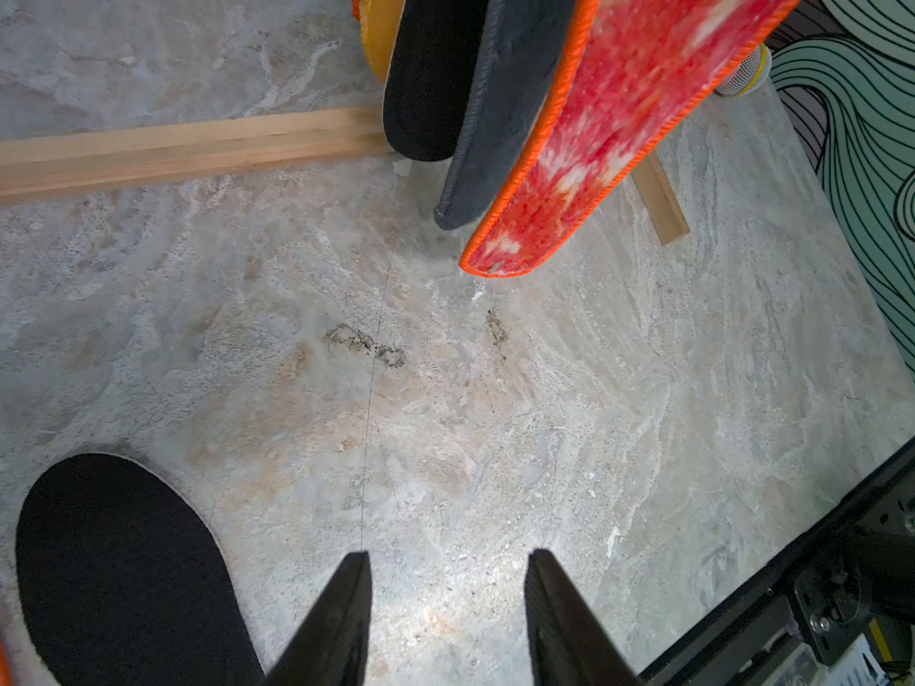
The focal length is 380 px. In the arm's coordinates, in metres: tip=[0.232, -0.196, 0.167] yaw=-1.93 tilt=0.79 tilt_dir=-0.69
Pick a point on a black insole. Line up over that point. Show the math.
Black insole: at (130, 610)
Going straight down, the gripper lands at: (367, 503)
Gap right in the image: about -0.117 m
Gap up in the image: about -0.043 m
Image right, in the arm's axes = (cos(yaw), sin(yaw)) = (cos(-1.93), sin(-1.93)) = (-0.352, -0.936)
Image up, in the arm's axes = (-sin(yaw), cos(yaw)) = (0.936, -0.352)
Move = gap right * image right + gap up * image up = -0.117 * (-0.352, -0.936) + (-0.043) * (0.936, -0.352) = (0.001, 0.125) m
Target = tip + move = (0.232, -0.196) + (0.001, 0.125) = (0.233, -0.071) m
Length of the move = sqrt(0.001^2 + 0.125^2) = 0.125 m
Lined up before the move (within 0.02 m)? 0.125 >= 0.02, so no
